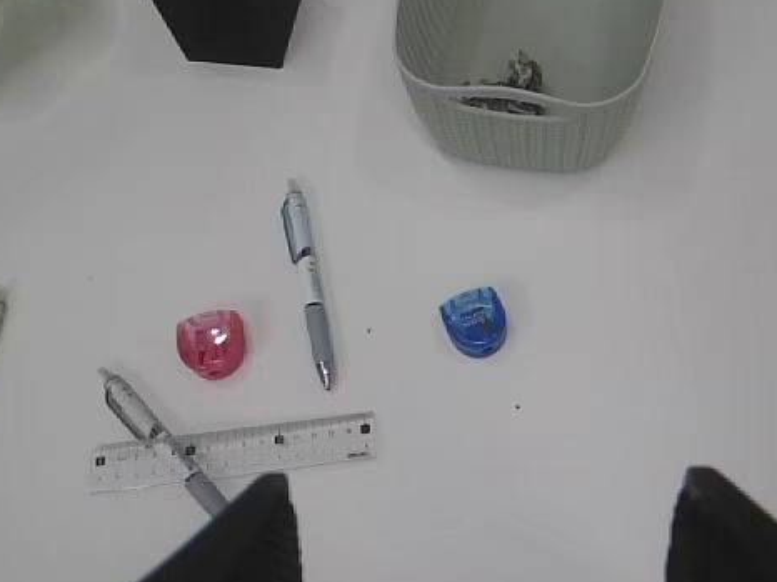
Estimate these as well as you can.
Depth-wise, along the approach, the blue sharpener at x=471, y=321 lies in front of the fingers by thirty-four centimetres.
